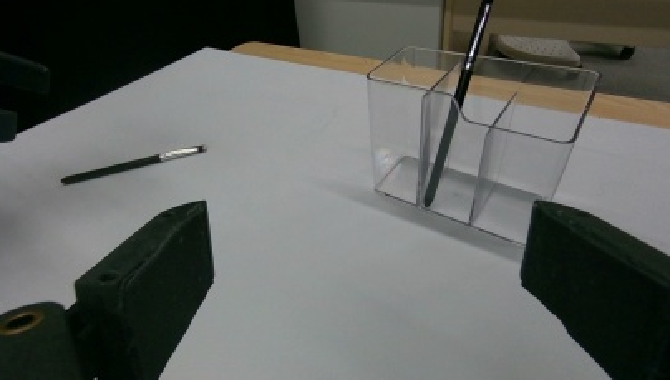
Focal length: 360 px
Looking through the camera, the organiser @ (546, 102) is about 235 mm away.
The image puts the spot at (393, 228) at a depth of 271 mm.
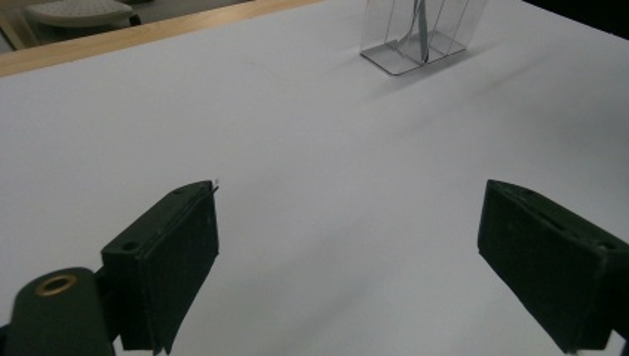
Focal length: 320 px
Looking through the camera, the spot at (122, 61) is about 326 mm away.
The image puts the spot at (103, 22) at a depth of 1508 mm.
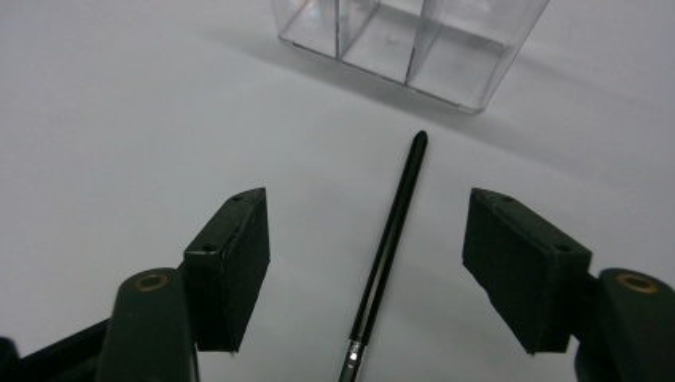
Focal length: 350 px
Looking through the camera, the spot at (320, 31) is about 184 mm away.
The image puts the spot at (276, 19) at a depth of 195 mm.
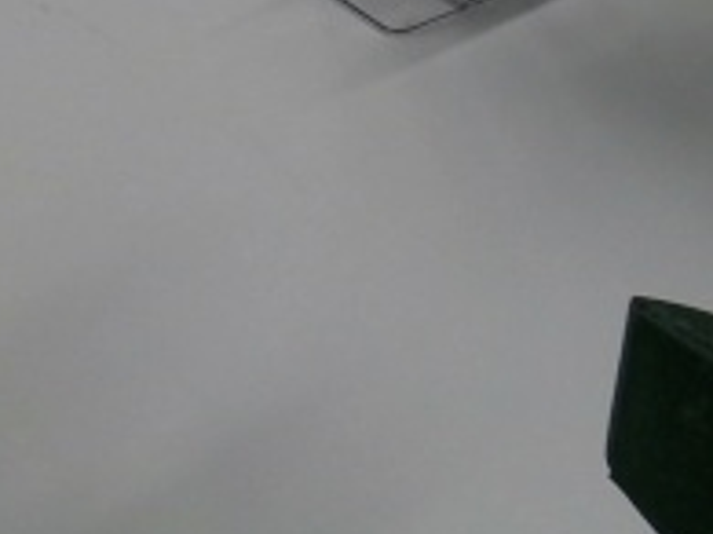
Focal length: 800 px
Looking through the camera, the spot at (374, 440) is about 209 mm away.
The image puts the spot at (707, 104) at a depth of 346 mm.
